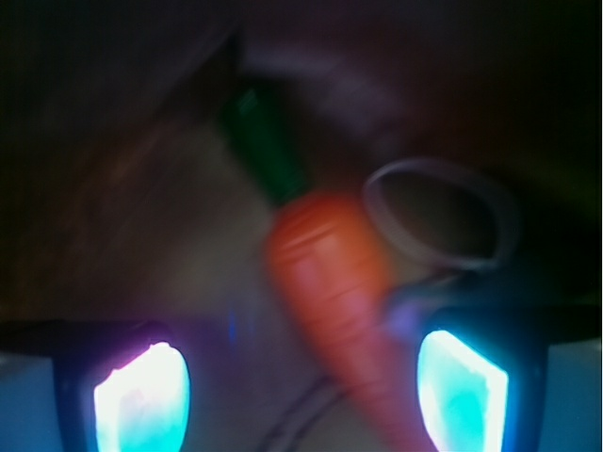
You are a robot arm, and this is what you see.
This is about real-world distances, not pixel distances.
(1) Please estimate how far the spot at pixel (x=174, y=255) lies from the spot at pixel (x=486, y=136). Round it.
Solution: 5 in
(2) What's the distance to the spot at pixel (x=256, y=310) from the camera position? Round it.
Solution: 5 in
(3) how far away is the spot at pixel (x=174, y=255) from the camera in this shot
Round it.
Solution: 5 in
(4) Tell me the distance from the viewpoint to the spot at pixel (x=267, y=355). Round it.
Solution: 5 in
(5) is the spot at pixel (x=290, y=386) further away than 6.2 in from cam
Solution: No
